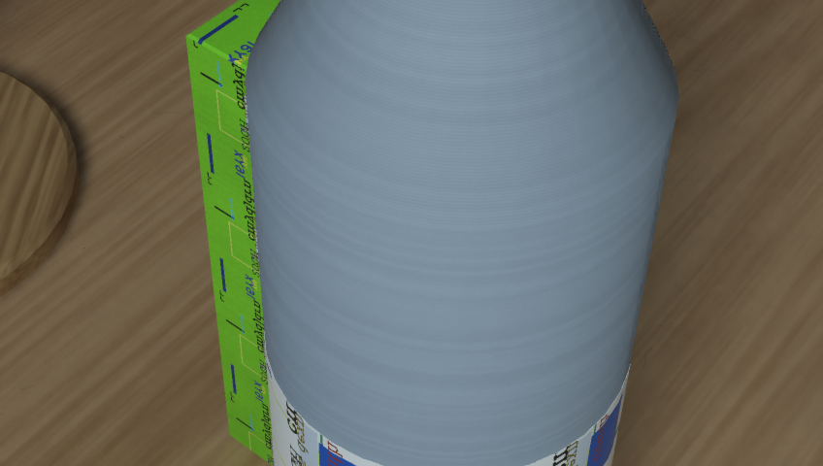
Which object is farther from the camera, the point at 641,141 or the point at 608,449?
the point at 608,449

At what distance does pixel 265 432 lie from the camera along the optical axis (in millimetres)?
518

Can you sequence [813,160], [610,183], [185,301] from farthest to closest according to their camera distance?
1. [813,160]
2. [185,301]
3. [610,183]

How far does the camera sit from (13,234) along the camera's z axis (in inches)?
23.04

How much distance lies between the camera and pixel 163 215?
614mm

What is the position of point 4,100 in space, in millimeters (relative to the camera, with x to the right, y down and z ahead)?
(-168, -55, 638)

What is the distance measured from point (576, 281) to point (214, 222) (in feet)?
0.59

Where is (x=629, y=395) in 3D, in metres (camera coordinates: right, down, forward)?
(0.078, 0.058, 0.554)

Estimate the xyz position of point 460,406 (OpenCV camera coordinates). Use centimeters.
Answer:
(1.0, 3.6, 32.3)

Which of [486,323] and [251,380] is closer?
[486,323]

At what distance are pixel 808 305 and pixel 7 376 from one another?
0.976 feet

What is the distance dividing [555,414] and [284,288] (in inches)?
2.54

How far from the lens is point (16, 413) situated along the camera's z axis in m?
0.54

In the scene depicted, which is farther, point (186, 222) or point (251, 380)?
point (186, 222)

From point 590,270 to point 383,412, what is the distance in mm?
56

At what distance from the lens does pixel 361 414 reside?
332mm

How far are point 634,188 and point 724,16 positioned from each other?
432 mm

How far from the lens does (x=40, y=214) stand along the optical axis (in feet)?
1.95

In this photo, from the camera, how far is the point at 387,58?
0.915ft

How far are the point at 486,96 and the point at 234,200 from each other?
18.0cm

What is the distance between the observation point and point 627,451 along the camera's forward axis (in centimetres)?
53.7

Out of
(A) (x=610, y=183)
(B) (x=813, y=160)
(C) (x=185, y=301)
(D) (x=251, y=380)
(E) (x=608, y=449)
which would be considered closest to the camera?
(A) (x=610, y=183)

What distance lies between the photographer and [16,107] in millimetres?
636
